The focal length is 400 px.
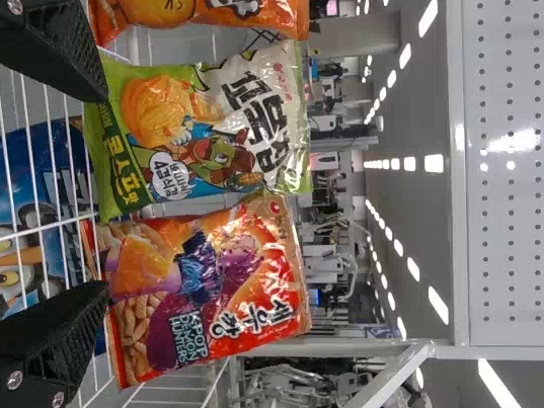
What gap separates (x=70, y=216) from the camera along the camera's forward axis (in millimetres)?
415

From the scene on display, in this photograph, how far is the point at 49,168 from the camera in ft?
1.31

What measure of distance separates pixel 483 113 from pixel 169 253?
33.9 centimetres

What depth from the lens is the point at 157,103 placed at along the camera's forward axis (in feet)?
1.15

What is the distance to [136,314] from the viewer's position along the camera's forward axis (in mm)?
382

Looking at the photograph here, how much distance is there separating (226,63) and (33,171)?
0.22 m

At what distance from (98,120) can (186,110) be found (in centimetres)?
7.9

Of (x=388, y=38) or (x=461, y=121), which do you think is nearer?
(x=461, y=121)

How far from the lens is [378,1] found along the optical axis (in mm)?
6052

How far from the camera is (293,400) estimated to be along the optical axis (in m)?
3.17

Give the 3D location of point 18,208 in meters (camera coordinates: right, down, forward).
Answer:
(-0.255, 0.004, 0.394)

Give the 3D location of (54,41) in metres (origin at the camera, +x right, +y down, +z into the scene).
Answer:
(-0.069, -0.052, 0.121)

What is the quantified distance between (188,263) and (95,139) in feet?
0.48

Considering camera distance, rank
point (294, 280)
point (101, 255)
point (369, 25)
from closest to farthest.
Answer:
point (101, 255) → point (294, 280) → point (369, 25)

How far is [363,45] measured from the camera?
596.4cm

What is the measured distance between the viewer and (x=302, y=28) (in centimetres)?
41.6

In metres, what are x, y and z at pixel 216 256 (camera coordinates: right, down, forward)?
(-0.056, 0.053, 0.401)

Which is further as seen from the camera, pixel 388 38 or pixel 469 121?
pixel 388 38

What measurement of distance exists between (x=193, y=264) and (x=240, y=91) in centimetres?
17.8

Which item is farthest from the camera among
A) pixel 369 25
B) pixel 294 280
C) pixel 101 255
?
pixel 369 25

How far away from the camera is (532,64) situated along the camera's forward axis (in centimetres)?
38.3

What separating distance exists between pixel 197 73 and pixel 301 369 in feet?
11.60

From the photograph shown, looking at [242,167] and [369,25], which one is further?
[369,25]
